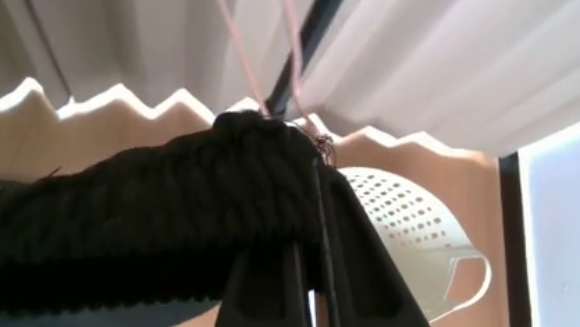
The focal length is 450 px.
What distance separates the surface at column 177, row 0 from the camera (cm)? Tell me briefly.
Looks like 95 cm.
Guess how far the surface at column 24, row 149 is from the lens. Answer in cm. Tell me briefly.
The camera is 123 cm from the surface at column 24, row 149.
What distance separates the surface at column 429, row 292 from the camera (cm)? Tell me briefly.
It's 107 cm away.
